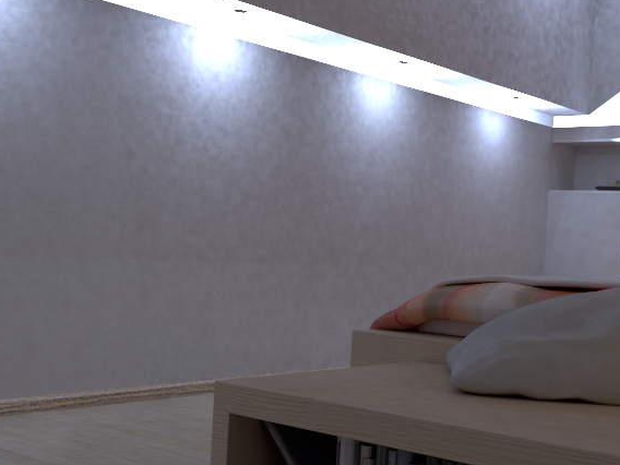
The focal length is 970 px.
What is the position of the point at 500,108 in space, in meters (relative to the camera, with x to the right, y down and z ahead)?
(0.99, -0.65, 5.01)

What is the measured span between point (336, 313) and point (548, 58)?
1850mm

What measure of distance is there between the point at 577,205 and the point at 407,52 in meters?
1.76

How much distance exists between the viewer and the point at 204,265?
3564 millimetres

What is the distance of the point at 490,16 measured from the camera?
4.50 meters

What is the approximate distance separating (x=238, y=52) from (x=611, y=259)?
2543 millimetres

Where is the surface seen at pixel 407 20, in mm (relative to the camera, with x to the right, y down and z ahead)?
(407, -880, 4037)

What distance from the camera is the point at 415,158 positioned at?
448 cm

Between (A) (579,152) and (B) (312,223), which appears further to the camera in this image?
(A) (579,152)

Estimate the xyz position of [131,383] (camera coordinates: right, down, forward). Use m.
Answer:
(-0.60, 0.51, 3.34)

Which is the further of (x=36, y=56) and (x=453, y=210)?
(x=453, y=210)

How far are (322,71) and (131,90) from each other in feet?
3.13

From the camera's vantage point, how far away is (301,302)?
3.95 meters

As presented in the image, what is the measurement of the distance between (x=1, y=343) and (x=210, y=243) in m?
0.86

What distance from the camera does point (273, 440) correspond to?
1864mm

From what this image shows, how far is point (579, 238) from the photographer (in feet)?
17.3

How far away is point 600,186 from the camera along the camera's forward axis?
5290 mm

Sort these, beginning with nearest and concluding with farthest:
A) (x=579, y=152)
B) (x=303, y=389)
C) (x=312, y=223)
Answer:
1. (x=303, y=389)
2. (x=312, y=223)
3. (x=579, y=152)

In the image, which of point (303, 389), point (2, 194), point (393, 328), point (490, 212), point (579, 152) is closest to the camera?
point (303, 389)

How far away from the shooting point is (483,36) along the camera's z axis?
14.6ft

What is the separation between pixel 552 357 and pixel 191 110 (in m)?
2.06

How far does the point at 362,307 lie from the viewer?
4.23 metres

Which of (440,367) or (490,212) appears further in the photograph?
(490,212)
